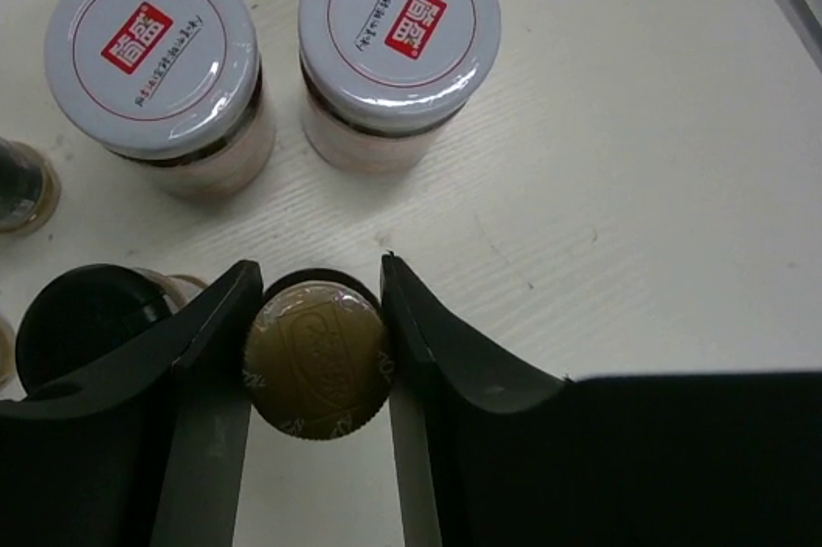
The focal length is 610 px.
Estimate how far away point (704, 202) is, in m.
0.28
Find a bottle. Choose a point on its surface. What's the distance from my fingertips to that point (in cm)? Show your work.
Where the fingertips would meet: pixel (320, 273), depth ≈ 14.9 cm
Bottle: pixel (397, 6), depth ≈ 18.2 cm
Forward = object depth − fingertip depth = 18.2 − 14.9 = 3.3 cm
Right of the fingertips ≈ 2.2 cm
Down from the fingertips ≈ -7.5 cm
Total distance = √(forward² + right² + down²) = √(3.3² + 2.2² + (-7.5)²) = 8.5 cm
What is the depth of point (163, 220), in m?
0.26
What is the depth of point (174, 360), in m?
0.09
